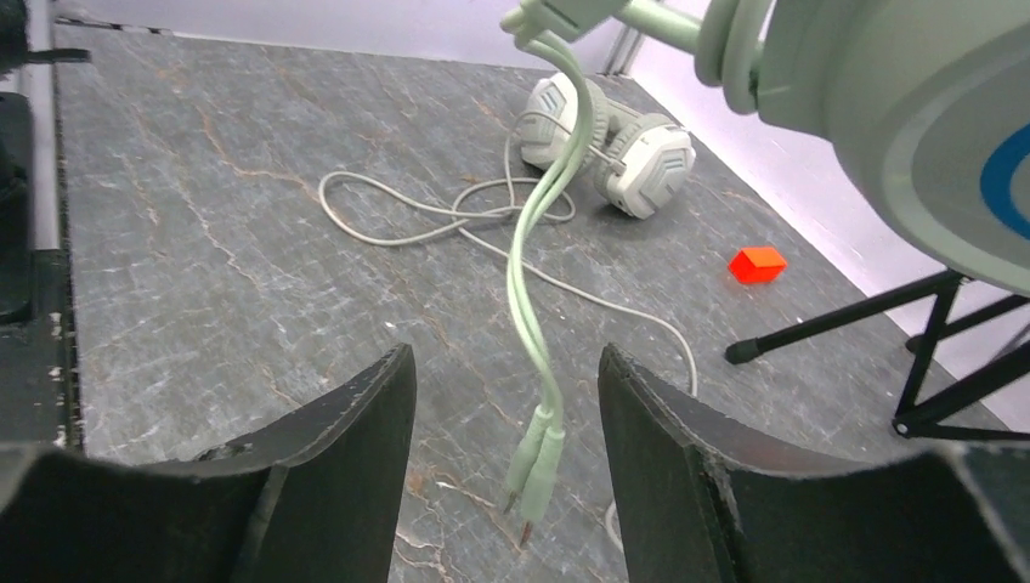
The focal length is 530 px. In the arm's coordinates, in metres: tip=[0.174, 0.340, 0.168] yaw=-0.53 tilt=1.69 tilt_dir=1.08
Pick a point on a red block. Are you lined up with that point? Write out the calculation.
Red block: at (759, 264)
Going straight down, the gripper lands at: (397, 551)
Gap right in the image ≈ 0.303 m
Gap up in the image ≈ 0.291 m
Image right, in the arm's axes = (cos(yaw), sin(yaw)) = (cos(-0.53), sin(-0.53)) = (0.863, -0.506)
Image up, in the arm's axes = (-sin(yaw), cos(yaw)) = (0.506, 0.863)
Move = gap right × image right + gap up × image up = 0.303 × (0.863, -0.506) + 0.291 × (0.506, 0.863) = (0.409, 0.098) m
New position = tip + move = (0.174, 0.340) + (0.409, 0.098) = (0.583, 0.438) m
Length of the move = √(0.409² + 0.098²) = 0.421 m
Lined up (within 0.02 m)? 0.421 ≥ 0.02, so no
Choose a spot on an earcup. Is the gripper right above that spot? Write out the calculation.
Earcup: at (652, 120)
Going straight down, the gripper lands at: (397, 551)
Gap right in the image ≈ 0.154 m
Gap up in the image ≈ 0.349 m
Image right, in the arm's axes = (cos(yaw), sin(yaw)) = (cos(-0.53), sin(-0.53)) = (0.863, -0.506)
Image up, in the arm's axes = (-sin(yaw), cos(yaw)) = (0.506, 0.863)
Move = gap right × image right + gap up × image up = 0.154 × (0.863, -0.506) + 0.349 × (0.506, 0.863) = (0.309, 0.223) m
New position = tip + move = (0.174, 0.340) + (0.309, 0.223) = (0.483, 0.563) m
Length of the move = √(0.309² + 0.223²) = 0.381 m
Lined up (within 0.02 m)? 0.381 ≥ 0.02, so no
